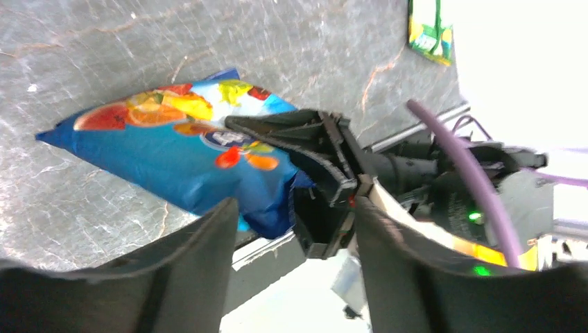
Compared with pixel x=93, y=179, is pixel x=344, y=171 farther from the camera?
Answer: Nope
Range to pixel x=234, y=106? Answer in a sentence.
Answer: Pixel x=234, y=106 lies at roughly 261 mm from the camera.
pixel x=62, y=68 or pixel x=365, y=188 nearer to camera
Answer in a sentence.
Answer: Comparing pixel x=62, y=68 and pixel x=365, y=188, the smaller distance from the camera belongs to pixel x=365, y=188.
At what distance from the camera does pixel x=291, y=120 appear? Answer in a sentence.
Answer: The z-distance from the camera to pixel x=291, y=120 is 256 mm.
Measure the straight-line distance from pixel x=365, y=188 to pixel x=234, y=106. Answer in a sentence.
Answer: The straight-line distance between pixel x=365, y=188 and pixel x=234, y=106 is 135 mm.
